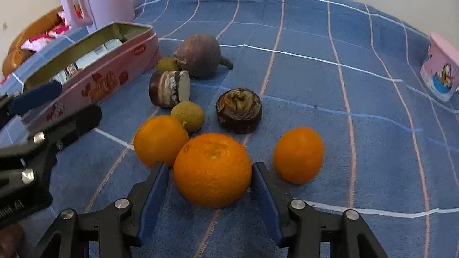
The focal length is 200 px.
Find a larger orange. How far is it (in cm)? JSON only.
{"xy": [212, 171], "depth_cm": 9.8}
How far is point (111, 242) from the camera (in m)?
0.051
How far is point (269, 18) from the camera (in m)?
0.304
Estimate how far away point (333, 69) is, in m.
0.196
